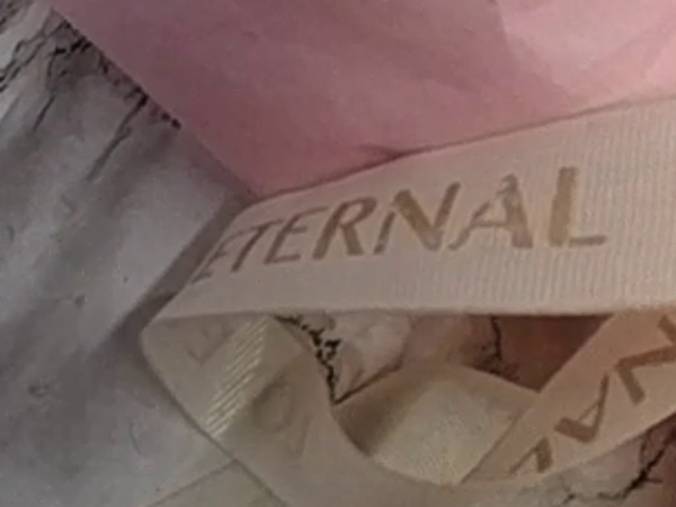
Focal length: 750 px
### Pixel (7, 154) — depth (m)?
Looking through the camera, pixel (7, 154) is about 0.150 metres away.

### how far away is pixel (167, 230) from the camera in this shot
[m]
The scene depth at pixel (167, 230) is 0.141 metres.

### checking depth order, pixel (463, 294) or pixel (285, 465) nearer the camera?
Of pixel (463, 294) and pixel (285, 465), nearest the camera position is pixel (463, 294).

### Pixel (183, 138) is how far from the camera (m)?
Measured from the camera, pixel (183, 138) is 0.147 metres away.

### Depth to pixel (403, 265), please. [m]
Pixel (403, 265) lies at roughly 0.083 metres from the camera.

